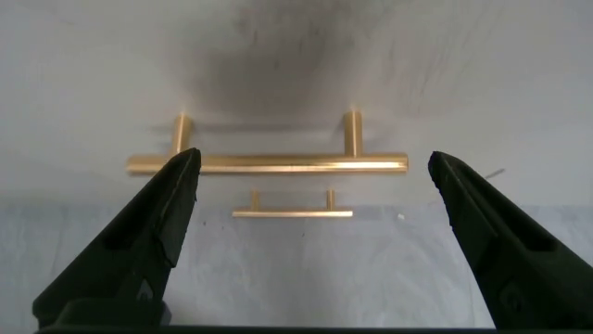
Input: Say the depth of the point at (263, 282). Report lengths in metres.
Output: Approximately 0.545 m.
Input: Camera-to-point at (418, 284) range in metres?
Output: About 0.531 m from the camera.
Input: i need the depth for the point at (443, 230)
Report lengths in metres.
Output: Around 0.553 m.
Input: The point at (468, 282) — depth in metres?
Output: Approximately 0.526 m.
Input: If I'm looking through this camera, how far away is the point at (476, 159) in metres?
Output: It's 0.237 m away.
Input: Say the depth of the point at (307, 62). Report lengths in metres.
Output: About 0.125 m from the camera.
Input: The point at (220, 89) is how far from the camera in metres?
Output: Roughly 0.144 m from the viewpoint.
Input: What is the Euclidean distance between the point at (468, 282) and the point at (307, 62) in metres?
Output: Around 0.558 m.
